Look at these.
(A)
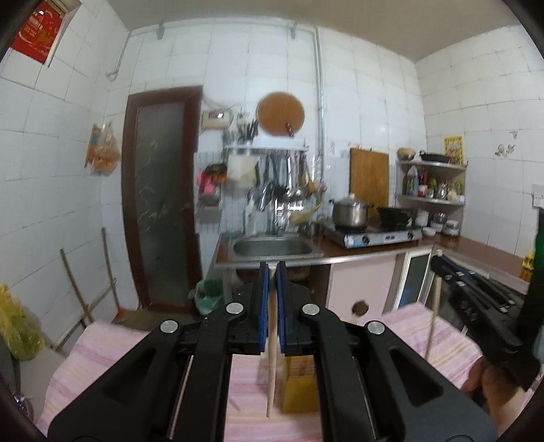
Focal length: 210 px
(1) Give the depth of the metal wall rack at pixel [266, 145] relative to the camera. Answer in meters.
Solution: Roughly 1.43 meters.
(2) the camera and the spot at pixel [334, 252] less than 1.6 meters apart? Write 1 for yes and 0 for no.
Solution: 1
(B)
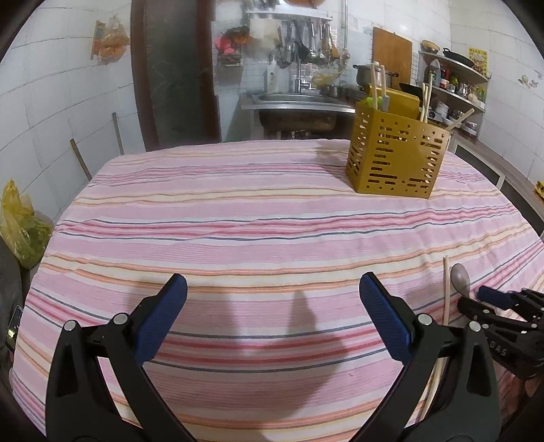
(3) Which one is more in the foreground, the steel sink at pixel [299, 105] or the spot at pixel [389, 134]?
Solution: Pretty sure it's the spot at pixel [389, 134].
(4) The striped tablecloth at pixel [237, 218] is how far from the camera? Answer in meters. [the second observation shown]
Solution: I'd estimate 0.25 meters.
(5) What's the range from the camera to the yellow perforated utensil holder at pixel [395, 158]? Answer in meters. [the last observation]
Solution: Around 0.26 meters.
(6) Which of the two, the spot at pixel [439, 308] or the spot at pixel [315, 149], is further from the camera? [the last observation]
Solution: The spot at pixel [315, 149].
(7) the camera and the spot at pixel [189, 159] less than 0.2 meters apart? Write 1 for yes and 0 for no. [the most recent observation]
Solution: 0
